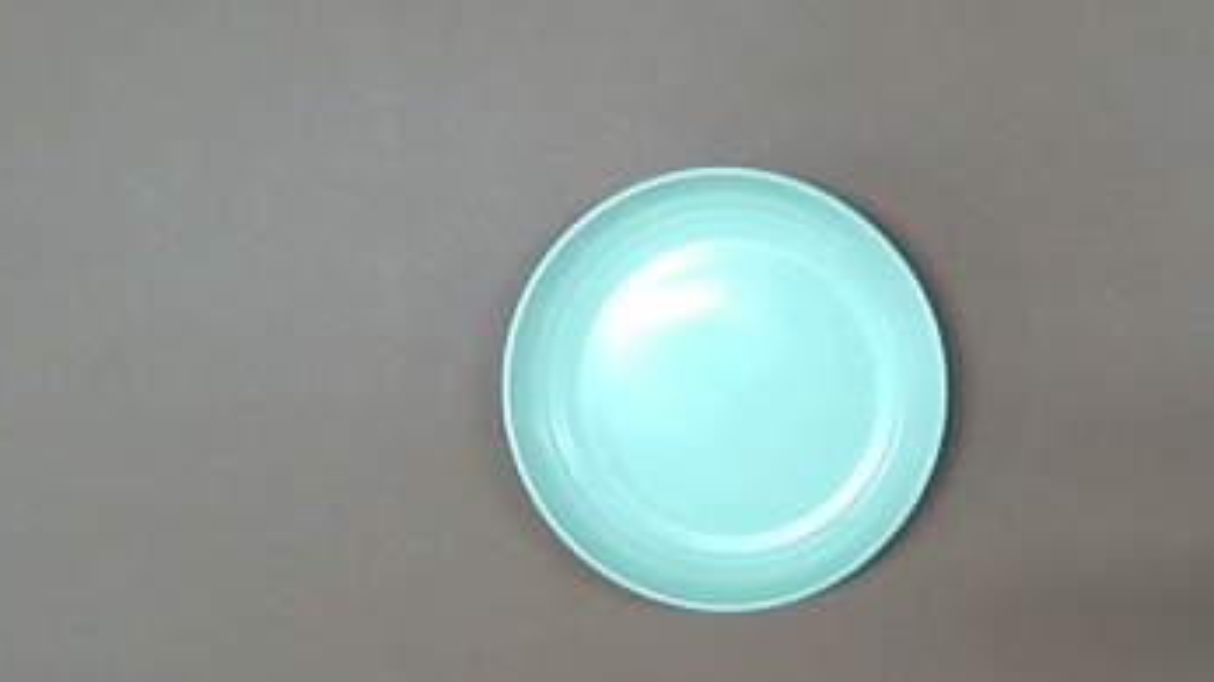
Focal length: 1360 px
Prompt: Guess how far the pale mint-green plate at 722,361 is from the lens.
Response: Along the camera's viewing axis, the pale mint-green plate at 722,361 is 62.8 centimetres out.

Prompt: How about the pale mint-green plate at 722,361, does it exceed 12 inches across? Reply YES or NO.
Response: NO

